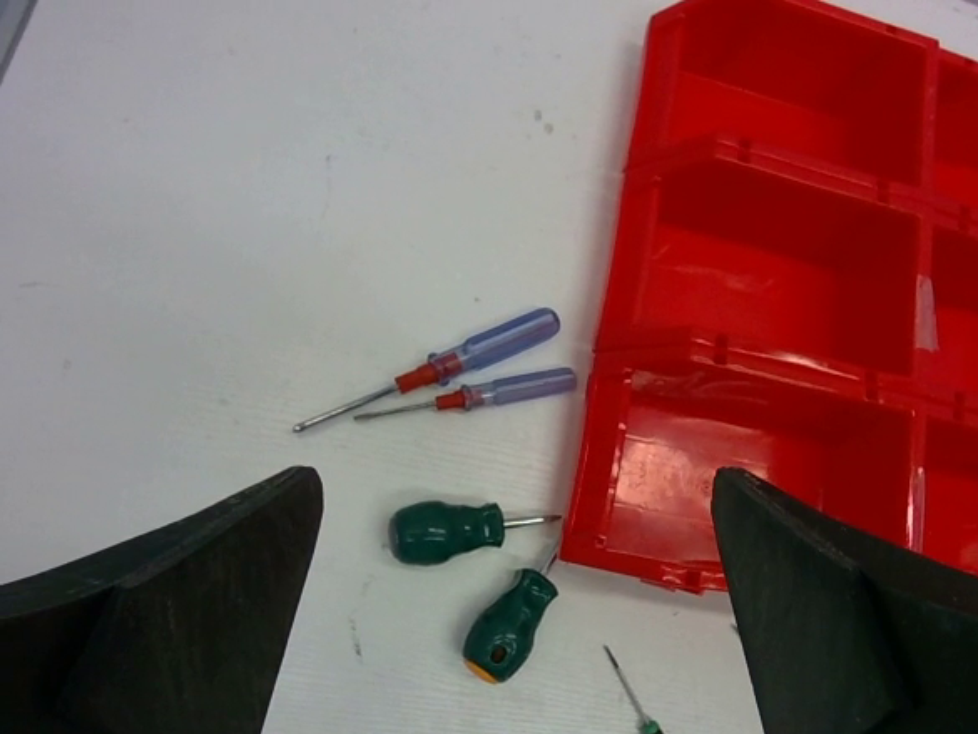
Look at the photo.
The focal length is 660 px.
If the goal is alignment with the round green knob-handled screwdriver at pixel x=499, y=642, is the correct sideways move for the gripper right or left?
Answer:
left
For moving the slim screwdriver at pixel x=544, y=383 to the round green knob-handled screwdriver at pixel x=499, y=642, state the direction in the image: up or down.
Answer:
down
